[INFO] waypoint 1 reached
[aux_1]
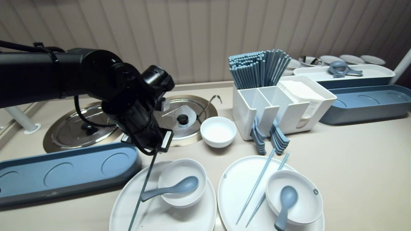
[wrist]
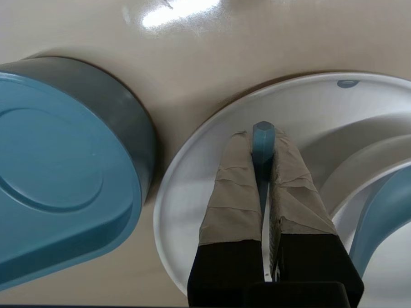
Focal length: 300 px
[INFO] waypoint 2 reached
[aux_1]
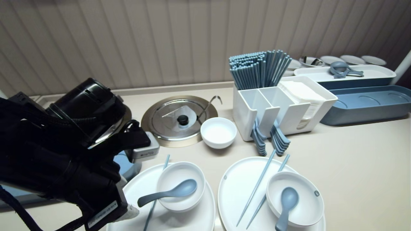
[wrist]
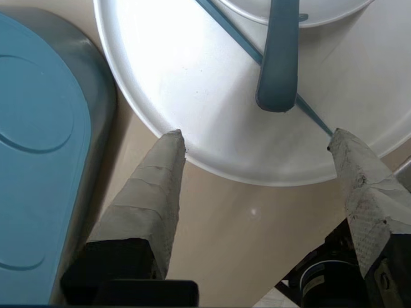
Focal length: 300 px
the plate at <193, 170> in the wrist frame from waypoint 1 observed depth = 0.202 m
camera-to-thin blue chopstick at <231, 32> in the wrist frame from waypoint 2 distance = 0.200 m
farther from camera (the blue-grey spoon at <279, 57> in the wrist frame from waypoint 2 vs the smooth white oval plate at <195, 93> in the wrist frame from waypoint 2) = The smooth white oval plate
